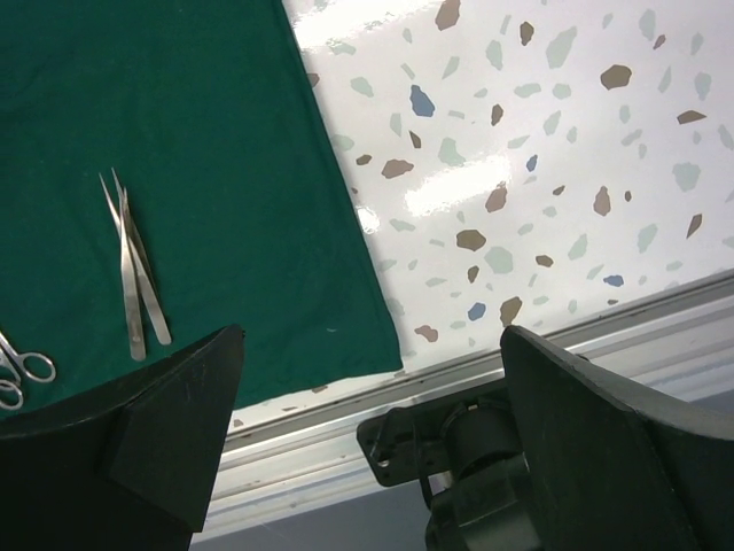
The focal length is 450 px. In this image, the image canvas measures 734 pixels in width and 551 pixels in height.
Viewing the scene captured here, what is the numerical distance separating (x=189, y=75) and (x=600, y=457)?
0.293 meters

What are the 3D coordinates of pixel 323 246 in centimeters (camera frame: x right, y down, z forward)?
(-3.7, -2.5, 31.7)

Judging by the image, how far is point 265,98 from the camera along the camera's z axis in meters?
0.280

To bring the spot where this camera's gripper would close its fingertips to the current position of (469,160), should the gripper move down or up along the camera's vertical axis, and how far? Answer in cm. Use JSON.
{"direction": "up", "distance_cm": 9.9}

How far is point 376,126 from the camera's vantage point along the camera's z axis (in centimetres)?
29.1

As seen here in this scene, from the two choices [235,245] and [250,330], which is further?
[250,330]

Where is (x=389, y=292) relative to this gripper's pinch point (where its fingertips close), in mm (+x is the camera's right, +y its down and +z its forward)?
(11, -11, 187)

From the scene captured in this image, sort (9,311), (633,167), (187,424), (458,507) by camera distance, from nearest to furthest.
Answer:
(187,424)
(458,507)
(633,167)
(9,311)

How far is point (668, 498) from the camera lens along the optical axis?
65 mm

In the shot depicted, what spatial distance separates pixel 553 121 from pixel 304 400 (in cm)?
27.9

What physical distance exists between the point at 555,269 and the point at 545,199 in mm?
55

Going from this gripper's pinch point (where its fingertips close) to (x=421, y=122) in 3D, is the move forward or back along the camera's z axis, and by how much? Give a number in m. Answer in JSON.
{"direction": "forward", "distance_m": 0.141}

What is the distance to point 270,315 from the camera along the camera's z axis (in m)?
0.337

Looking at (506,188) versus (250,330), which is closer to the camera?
(506,188)

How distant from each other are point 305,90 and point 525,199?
163 millimetres

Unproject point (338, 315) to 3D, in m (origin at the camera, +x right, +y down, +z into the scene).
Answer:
(-0.028, 0.024, 0.338)

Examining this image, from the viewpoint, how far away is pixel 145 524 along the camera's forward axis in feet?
0.283

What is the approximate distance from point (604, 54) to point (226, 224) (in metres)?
0.268

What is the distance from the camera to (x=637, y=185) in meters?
0.310

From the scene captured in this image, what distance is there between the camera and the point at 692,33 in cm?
27.5

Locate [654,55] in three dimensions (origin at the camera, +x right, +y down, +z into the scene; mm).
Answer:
(174, -142, 279)

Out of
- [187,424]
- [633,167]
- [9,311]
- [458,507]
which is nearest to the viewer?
[187,424]

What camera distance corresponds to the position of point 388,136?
0.294 meters

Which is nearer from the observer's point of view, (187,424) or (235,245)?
(187,424)

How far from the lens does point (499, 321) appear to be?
349 millimetres

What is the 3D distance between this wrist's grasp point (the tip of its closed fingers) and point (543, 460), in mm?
63

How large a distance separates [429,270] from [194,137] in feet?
0.598
